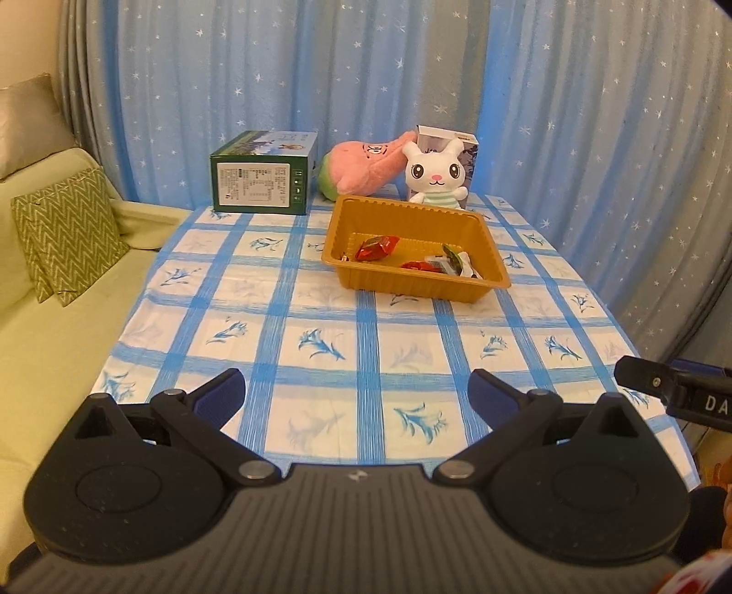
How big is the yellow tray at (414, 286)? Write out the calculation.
Physical size ≈ 27.5 cm
Edges: (325, 238), (502, 260)
Apparent size = √((502 − 325)² + (260 − 238)²) = 178 px
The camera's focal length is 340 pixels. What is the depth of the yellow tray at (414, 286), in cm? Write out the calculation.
Distance from the camera = focal length × physical size / apparent size = 340 × 27.5 / 178 = 52.5 cm
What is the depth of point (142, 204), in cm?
109.5
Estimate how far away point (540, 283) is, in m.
0.572
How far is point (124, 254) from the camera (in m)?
1.089
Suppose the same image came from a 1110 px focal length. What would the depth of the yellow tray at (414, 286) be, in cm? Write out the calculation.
Distance from the camera = focal length × physical size / apparent size = 1110 × 27.5 / 178 = 171.5 cm
